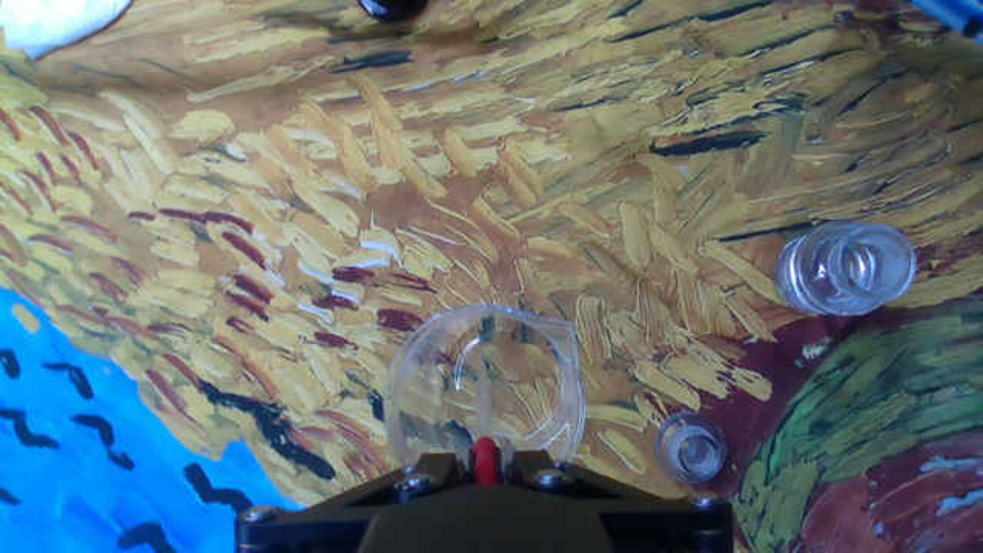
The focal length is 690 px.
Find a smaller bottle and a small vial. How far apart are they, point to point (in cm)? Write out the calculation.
Smaller bottle: at (845, 271), depth ≈ 32.6 cm
Small vial: at (691, 446), depth ≈ 38.4 cm
Gap across the image ≈ 11.2 cm
Depth gap = 38.4 - 32.6 = 5.8 cm
Total distance = √(gap across the image² + depth gap²) = √(11.2² + 5.8²) = 12.6 cm
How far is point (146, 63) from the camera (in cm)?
43.0
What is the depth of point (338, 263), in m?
0.411
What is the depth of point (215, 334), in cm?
41.5
